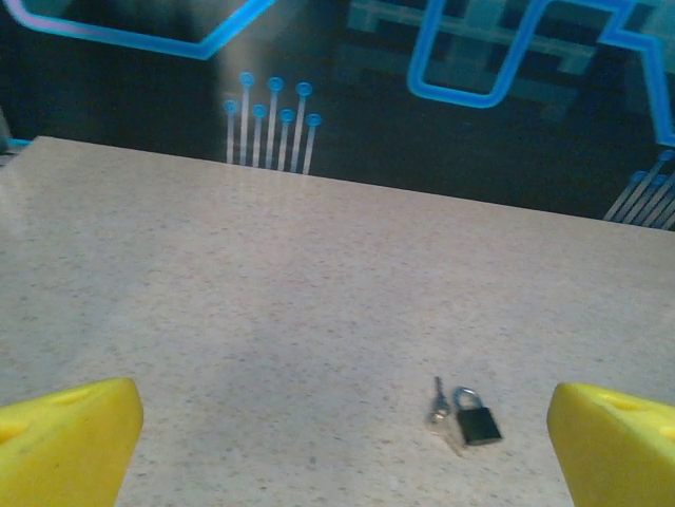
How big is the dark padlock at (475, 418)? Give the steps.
True span ≈ 5.3 cm
Opposite edges: (465, 388), (484, 443)
Apparent span = √((484 − 465)² + (443 − 388)²) = 58 px
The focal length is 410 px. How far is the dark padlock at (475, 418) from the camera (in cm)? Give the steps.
Distance from the camera = focal length × true span ÷ apparent span = 410 × 5.3 ÷ 58 = 37.5 cm
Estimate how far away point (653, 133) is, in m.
0.58
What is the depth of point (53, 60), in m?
0.50
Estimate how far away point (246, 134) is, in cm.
57.0
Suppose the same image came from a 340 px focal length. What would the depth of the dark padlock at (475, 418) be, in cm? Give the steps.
Distance from the camera = focal length × true span ÷ apparent span = 340 × 5.3 ÷ 58 = 31.1 cm
